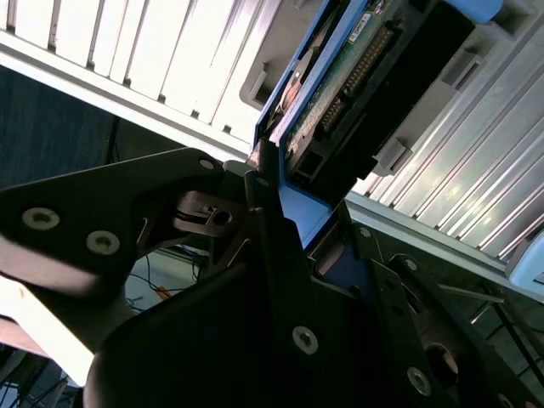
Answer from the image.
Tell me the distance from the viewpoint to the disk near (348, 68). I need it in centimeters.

I'd say 11.5 cm.

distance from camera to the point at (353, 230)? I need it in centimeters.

About 12.2 cm from the camera.

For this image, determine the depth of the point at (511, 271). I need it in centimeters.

Close to 46.7 cm.

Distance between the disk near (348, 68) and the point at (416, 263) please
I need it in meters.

It's about 0.072 m.

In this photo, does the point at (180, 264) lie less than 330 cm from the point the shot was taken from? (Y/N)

Y

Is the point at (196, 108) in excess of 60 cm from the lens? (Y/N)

N

